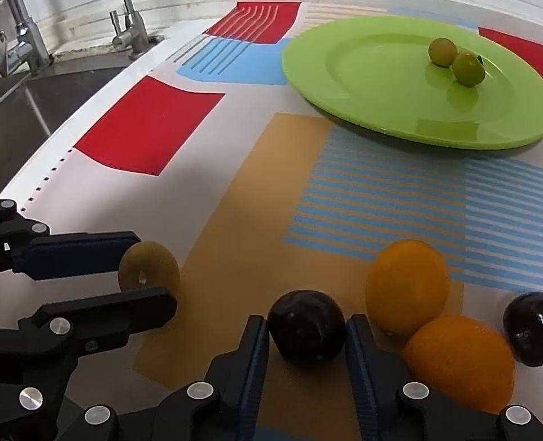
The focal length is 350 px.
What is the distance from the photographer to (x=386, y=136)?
0.202 metres

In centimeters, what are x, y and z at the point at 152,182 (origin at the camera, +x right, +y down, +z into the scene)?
(-7.3, -2.4, 20.3)

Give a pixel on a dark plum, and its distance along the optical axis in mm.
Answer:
[306,326], 109 mm

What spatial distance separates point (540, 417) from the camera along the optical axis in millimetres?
90

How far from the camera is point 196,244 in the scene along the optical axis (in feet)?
0.551

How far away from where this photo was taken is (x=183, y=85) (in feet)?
0.899

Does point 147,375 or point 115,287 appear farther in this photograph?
point 115,287

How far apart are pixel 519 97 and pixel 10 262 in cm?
32.4

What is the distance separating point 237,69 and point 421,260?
9.50 inches

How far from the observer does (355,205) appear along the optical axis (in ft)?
0.561

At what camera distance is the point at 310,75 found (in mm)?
231

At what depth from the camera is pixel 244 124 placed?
0.746 feet

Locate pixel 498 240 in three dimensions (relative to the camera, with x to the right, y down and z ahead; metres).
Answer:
(0.112, 0.009, 0.146)

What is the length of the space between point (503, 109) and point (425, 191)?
0.358 ft

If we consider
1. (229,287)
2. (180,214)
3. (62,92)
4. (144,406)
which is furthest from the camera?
(62,92)

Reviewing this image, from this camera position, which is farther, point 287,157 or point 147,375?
point 287,157

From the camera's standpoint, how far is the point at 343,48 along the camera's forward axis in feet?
0.888

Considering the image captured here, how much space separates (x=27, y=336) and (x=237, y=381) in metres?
0.063
